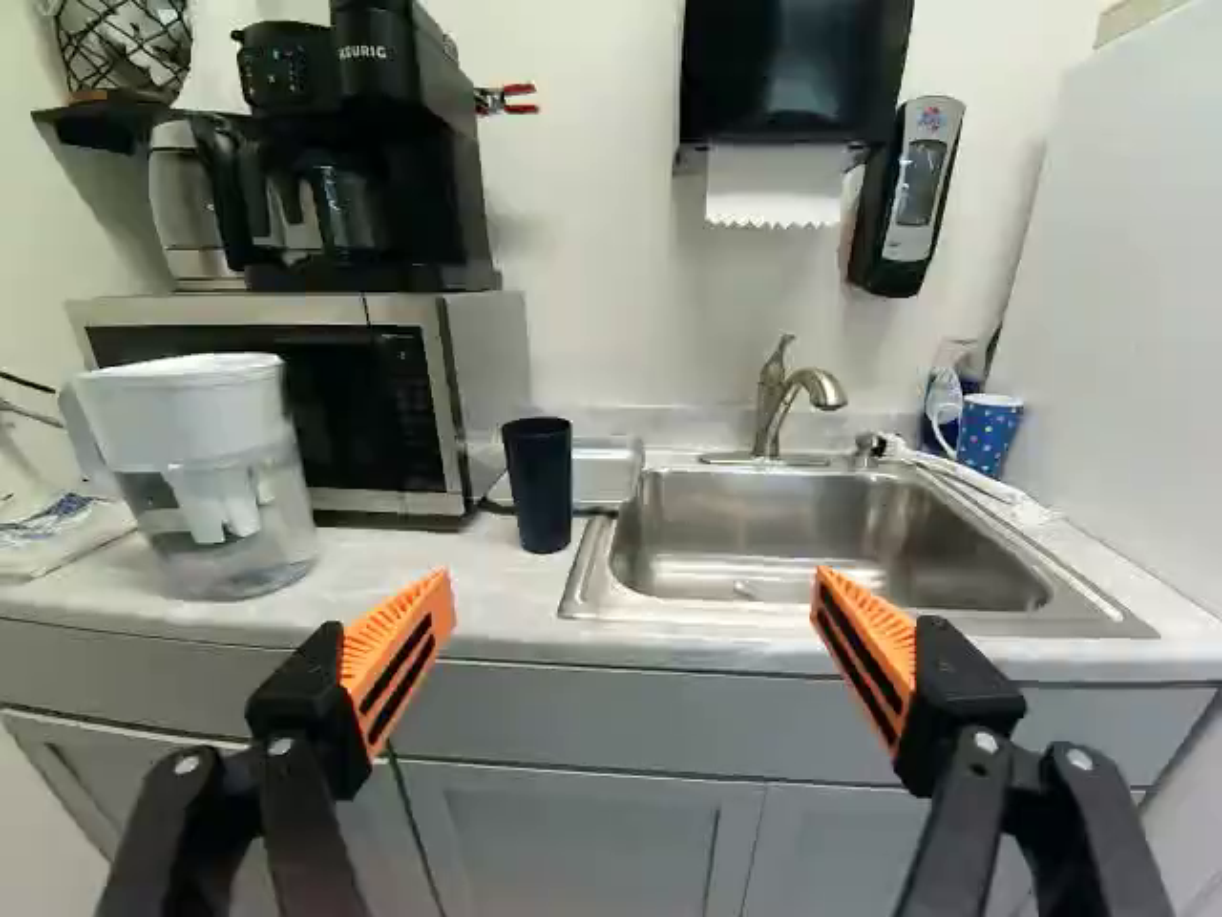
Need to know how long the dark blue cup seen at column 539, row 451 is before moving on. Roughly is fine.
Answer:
179 millimetres
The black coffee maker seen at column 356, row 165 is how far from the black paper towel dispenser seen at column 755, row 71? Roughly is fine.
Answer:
548 millimetres
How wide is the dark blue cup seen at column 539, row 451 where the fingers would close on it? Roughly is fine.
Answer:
72 millimetres
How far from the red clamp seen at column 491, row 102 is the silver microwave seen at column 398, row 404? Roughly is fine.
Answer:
517 millimetres
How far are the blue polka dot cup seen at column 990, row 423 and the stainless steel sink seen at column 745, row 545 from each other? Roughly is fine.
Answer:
476 millimetres
